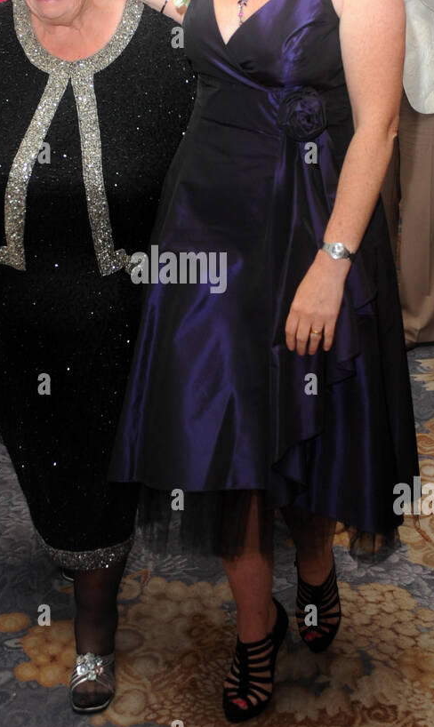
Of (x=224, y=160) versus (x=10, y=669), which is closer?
(x=224, y=160)

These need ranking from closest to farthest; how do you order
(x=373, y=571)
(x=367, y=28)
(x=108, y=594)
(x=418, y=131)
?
(x=367, y=28), (x=108, y=594), (x=373, y=571), (x=418, y=131)

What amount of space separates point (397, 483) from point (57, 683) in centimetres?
74

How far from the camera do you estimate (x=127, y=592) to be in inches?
98.8

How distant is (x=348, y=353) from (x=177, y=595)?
0.91 metres

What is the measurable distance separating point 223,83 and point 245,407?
0.49m

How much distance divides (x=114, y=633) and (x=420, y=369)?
1.85 m

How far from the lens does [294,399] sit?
1781mm

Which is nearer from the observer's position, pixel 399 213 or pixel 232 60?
pixel 232 60

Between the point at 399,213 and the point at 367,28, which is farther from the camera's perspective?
the point at 399,213

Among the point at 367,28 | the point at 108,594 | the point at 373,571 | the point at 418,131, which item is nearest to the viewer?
the point at 367,28

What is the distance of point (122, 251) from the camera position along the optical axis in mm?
1925

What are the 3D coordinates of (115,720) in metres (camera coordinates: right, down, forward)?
(-0.18, 0.62, 2.09)

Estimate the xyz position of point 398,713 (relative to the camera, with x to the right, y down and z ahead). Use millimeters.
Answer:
(318, 612, 2132)

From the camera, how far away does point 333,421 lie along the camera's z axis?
1.85 m

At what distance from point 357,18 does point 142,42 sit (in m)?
0.41

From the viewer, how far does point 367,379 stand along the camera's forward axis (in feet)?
6.05

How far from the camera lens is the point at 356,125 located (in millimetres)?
1700

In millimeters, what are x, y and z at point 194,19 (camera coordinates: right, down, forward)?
(-34, -519, 1780)

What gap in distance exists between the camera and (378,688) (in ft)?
7.23

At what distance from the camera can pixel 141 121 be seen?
188 cm

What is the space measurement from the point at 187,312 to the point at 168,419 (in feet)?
0.54

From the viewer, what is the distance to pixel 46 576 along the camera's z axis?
2.53 m
